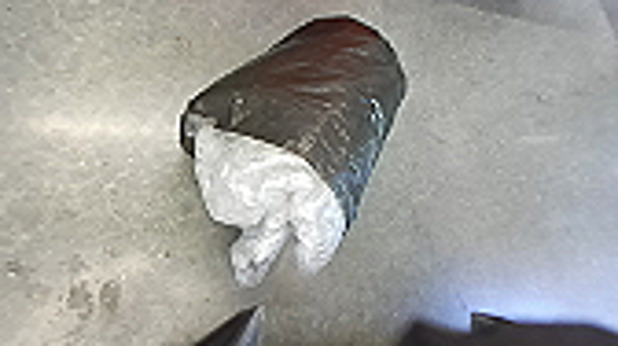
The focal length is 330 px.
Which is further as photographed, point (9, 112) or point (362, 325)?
point (362, 325)

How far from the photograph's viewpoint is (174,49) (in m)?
0.618

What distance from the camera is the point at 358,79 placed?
0.461 m

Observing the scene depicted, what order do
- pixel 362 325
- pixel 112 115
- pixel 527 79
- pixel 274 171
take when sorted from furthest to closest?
pixel 527 79 > pixel 362 325 > pixel 112 115 > pixel 274 171

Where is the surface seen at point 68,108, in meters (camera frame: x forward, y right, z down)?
(0.534, -0.385, -0.103)

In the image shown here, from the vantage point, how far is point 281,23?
72.1 centimetres

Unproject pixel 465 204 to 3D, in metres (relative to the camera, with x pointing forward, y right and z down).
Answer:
(0.832, 0.389, 0.078)

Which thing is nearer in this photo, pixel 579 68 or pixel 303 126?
pixel 303 126

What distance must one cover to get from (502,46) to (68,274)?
1.236 m

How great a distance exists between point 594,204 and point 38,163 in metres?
1.411

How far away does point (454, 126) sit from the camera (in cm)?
87.7

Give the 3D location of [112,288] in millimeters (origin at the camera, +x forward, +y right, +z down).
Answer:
(507, -299, 177)

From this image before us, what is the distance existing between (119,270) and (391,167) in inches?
22.26

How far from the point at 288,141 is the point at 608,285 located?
1.145m

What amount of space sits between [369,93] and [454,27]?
2.267 ft

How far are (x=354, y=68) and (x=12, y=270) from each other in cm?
55.7

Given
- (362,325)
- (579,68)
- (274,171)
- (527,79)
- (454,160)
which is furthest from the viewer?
(579,68)

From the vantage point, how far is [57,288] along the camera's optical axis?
18.99 inches

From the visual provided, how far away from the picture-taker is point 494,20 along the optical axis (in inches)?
41.76

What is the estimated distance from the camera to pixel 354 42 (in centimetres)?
49.4

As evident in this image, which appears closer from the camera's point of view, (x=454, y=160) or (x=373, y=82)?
(x=373, y=82)

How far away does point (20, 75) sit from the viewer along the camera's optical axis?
1.705 feet

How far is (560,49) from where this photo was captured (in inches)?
46.36
